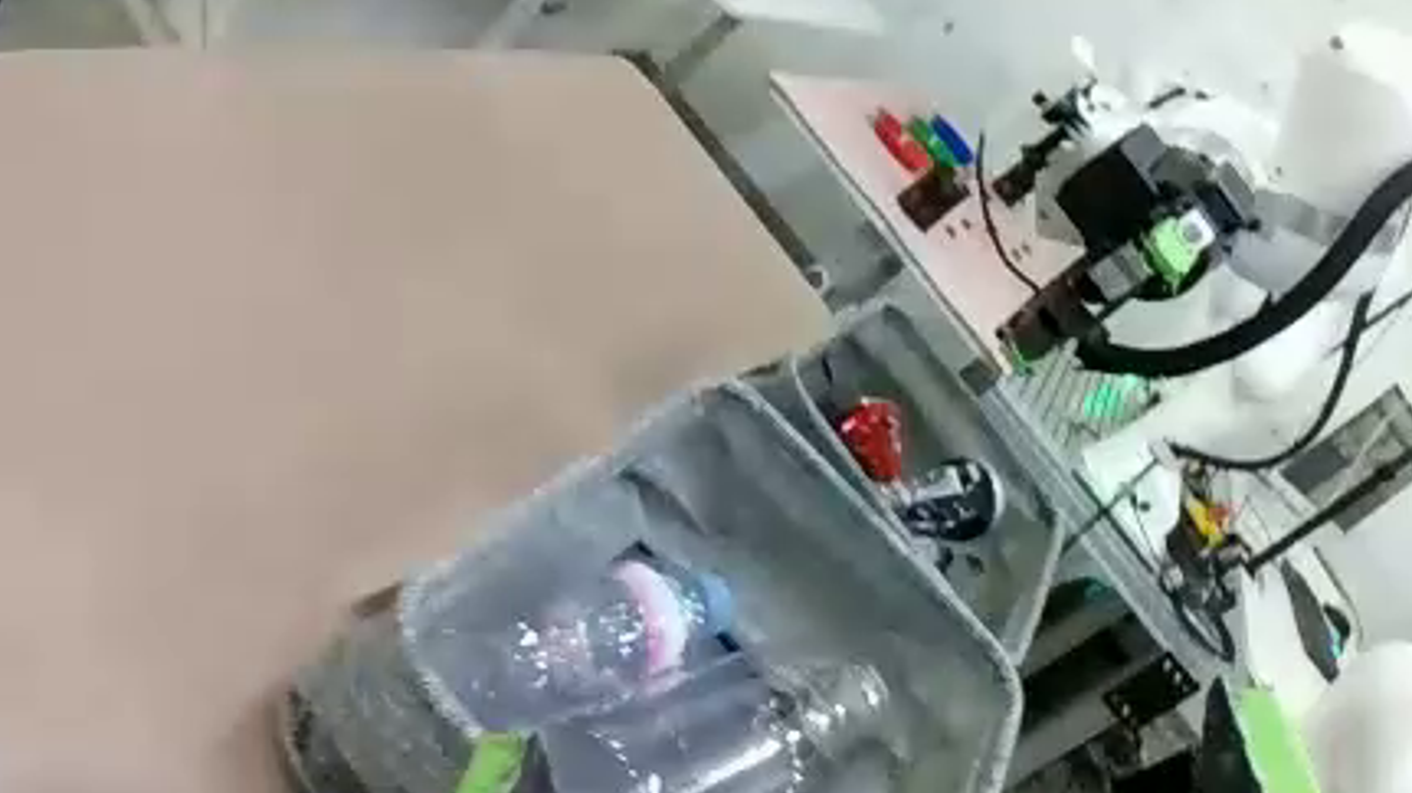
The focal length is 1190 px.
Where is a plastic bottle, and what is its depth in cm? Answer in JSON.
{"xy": [614, 640], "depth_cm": 45.1}
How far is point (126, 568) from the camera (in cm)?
35.6
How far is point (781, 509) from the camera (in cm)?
59.3
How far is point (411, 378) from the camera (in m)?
0.540
